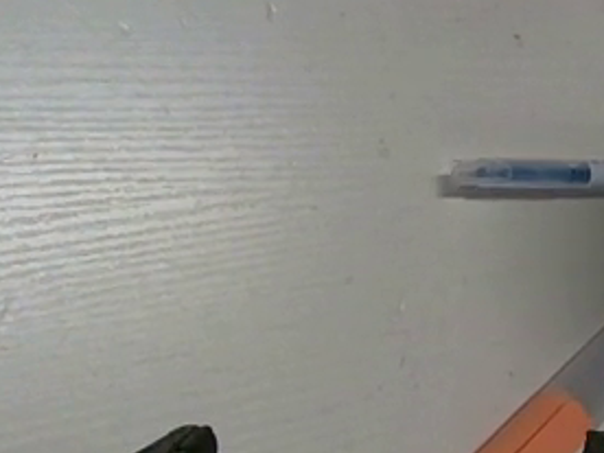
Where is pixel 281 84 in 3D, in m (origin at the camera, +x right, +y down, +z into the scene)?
(-0.005, -0.043, 0.274)

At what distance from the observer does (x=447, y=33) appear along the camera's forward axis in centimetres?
29.8

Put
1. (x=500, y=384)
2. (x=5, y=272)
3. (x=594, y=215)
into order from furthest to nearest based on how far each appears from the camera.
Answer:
(x=594, y=215) > (x=500, y=384) > (x=5, y=272)

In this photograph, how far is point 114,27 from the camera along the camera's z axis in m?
0.261

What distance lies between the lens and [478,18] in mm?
304

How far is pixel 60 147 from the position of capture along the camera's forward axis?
24.9cm

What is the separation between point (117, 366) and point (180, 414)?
0.022 metres

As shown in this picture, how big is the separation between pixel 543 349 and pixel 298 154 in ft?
0.350

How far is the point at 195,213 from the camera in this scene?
10.16 inches

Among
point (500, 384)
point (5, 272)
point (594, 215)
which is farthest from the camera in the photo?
point (594, 215)

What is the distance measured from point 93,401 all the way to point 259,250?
6.4cm

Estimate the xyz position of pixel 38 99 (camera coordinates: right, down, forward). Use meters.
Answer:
(-0.070, -0.033, 0.250)

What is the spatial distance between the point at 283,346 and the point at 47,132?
0.286ft

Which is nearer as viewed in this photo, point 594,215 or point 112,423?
point 112,423

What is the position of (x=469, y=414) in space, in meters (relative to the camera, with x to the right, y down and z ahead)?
(0.055, 0.062, 0.274)

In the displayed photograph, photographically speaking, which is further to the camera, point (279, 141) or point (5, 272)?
point (279, 141)

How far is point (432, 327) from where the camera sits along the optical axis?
0.906 ft

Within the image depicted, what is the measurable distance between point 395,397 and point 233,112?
0.326 feet

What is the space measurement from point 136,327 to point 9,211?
0.044 m

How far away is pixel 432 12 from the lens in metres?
0.297

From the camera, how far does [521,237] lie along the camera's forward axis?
11.57 inches

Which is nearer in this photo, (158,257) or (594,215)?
(158,257)

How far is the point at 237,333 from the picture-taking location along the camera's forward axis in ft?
0.836
